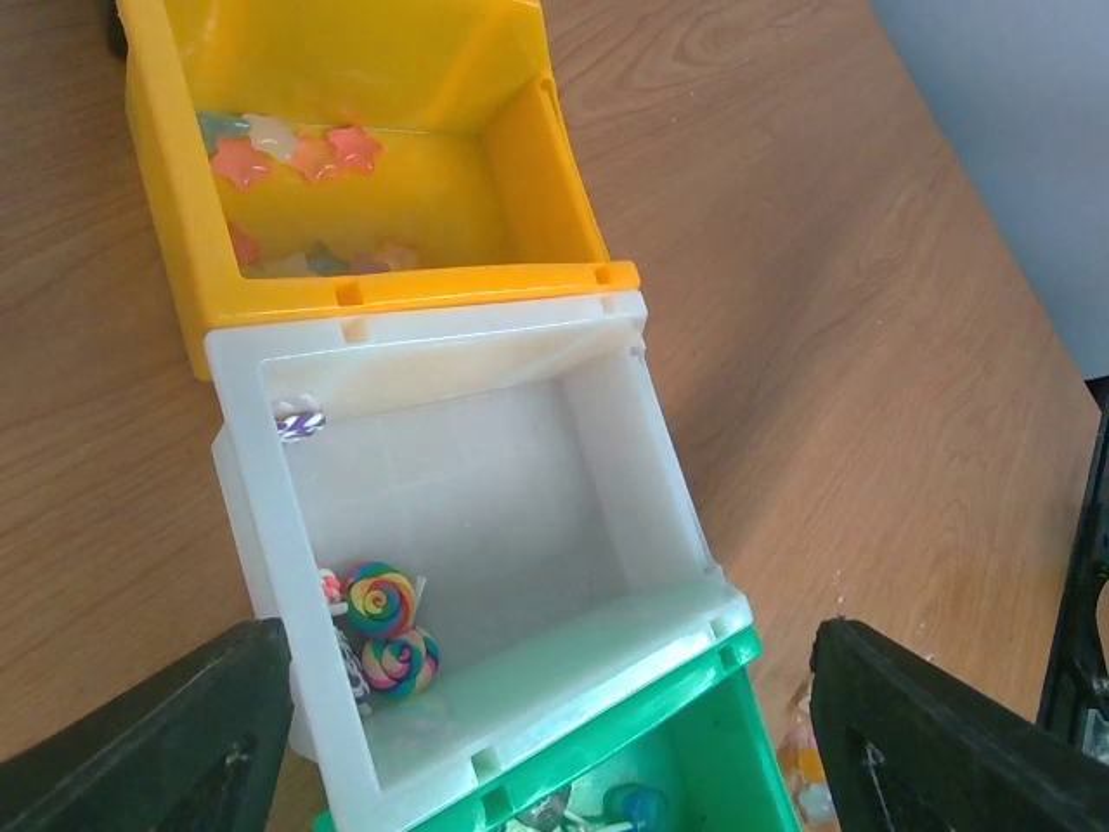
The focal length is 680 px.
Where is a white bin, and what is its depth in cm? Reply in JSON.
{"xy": [491, 458], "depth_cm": 27.7}
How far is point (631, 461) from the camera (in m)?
0.283
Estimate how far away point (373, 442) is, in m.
0.249
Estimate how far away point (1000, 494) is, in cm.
52.8
